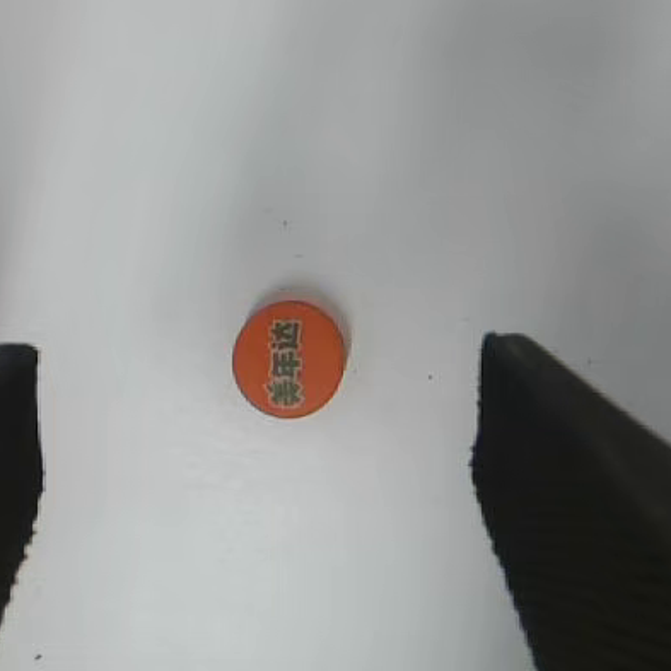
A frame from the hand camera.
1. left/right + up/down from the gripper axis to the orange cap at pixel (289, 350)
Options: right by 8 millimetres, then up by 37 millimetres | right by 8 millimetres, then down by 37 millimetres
right by 8 millimetres, then down by 37 millimetres
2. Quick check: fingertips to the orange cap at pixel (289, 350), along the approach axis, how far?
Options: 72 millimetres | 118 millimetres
72 millimetres
